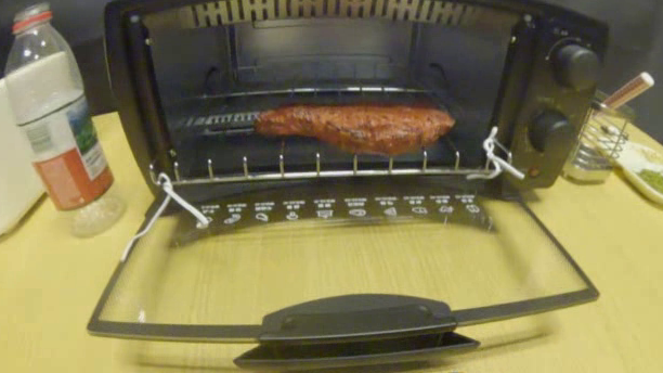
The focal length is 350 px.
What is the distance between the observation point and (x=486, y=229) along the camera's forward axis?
0.842 feet

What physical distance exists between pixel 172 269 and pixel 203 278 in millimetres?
29

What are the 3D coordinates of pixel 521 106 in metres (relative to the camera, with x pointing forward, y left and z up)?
(0.224, -0.137, 0.072)

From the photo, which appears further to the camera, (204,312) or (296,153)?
(296,153)

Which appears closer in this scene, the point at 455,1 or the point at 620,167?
the point at 455,1

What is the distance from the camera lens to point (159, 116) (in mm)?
236

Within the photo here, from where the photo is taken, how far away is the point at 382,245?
0.248 metres

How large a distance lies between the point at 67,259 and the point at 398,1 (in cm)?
35.1

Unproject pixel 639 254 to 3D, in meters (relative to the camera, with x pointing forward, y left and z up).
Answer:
(0.222, -0.286, -0.057)

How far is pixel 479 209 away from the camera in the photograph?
0.901 ft

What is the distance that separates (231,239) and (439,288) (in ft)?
0.530

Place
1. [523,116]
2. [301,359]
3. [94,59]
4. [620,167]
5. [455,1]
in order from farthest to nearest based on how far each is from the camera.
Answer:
[94,59]
[620,167]
[523,116]
[455,1]
[301,359]

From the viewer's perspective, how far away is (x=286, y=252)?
247 millimetres

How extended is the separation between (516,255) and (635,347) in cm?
12.7

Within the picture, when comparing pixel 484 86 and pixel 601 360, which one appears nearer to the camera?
pixel 601 360

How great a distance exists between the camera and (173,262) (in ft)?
0.785

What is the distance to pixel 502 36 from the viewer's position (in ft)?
0.684

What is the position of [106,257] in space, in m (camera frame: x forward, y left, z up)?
(0.250, 0.197, -0.061)

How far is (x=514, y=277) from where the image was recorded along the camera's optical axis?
20.9 centimetres

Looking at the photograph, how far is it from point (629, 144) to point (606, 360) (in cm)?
41.7

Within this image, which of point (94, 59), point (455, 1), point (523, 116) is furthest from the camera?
point (94, 59)

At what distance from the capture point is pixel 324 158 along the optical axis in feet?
0.876

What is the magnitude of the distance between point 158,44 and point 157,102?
0.050m
